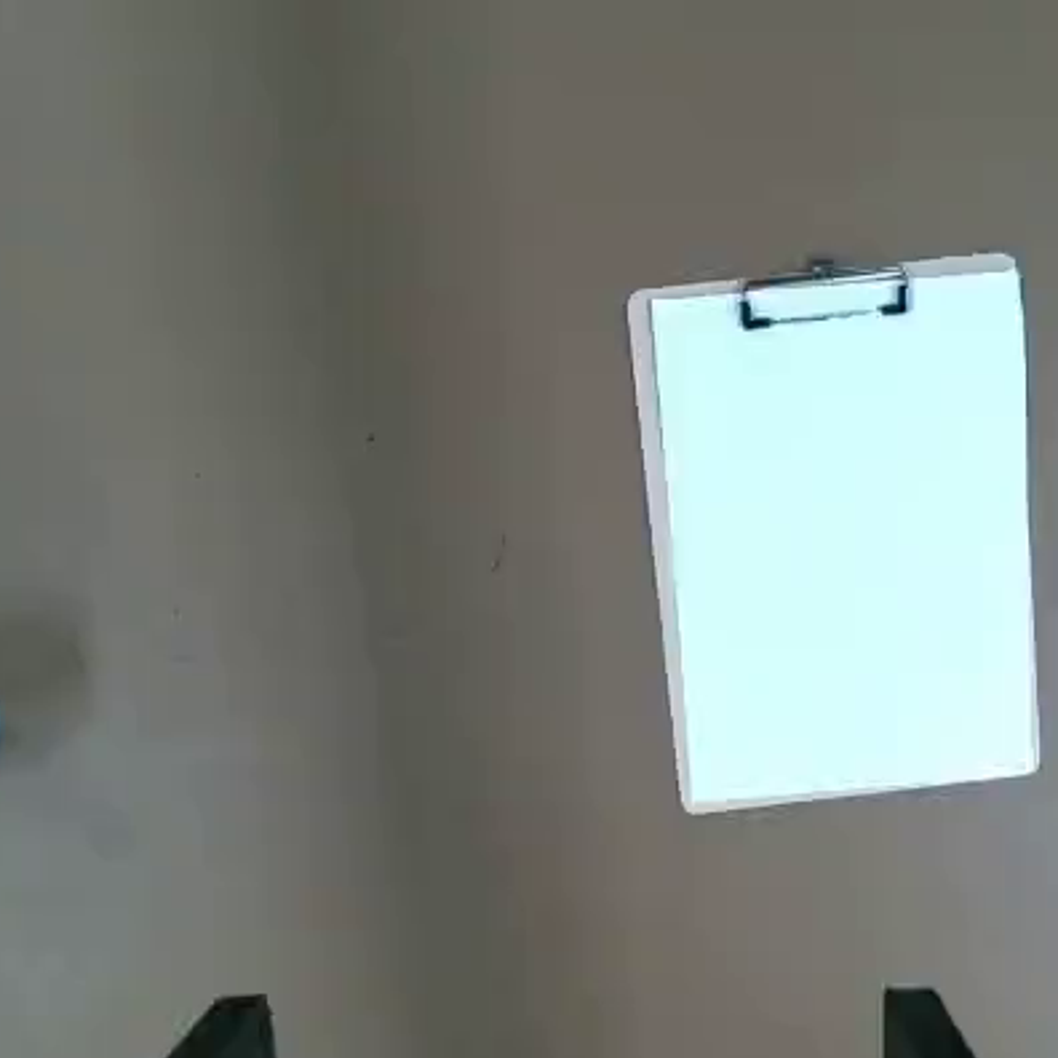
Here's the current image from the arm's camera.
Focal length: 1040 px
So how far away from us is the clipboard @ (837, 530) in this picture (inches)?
Close to 23.9in.

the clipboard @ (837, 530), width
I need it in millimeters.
It's about 223mm across.

